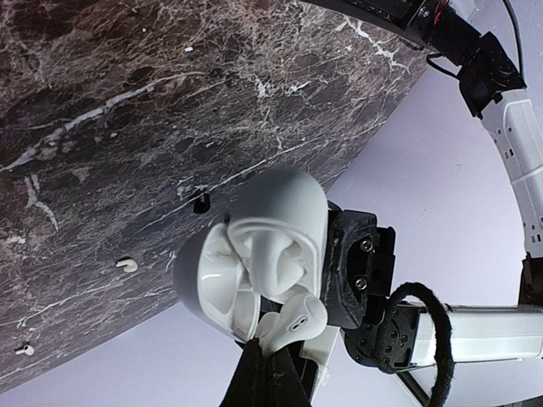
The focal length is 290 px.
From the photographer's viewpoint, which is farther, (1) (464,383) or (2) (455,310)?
(1) (464,383)

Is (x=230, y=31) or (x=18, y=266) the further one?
(x=18, y=266)

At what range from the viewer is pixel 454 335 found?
0.203m

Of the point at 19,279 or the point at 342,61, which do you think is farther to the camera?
the point at 342,61

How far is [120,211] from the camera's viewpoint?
23.5cm

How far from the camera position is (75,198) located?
0.182 metres

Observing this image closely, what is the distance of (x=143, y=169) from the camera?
0.214 metres

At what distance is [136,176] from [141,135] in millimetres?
44

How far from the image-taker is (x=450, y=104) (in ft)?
1.626

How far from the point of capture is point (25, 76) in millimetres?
94

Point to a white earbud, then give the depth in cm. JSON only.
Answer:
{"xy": [297, 320], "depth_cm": 8.6}

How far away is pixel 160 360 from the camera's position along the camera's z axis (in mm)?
615

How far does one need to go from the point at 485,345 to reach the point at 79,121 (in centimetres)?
36.4

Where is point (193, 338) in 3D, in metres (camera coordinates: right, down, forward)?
(-0.179, 0.347, 0.682)

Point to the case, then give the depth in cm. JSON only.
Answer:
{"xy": [281, 220], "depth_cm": 6.8}

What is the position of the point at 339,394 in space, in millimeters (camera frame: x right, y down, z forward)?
(229, 572, 724)

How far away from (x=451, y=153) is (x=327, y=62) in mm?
448

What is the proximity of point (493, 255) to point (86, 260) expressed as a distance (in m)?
0.770

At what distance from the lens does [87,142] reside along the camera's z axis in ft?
0.504
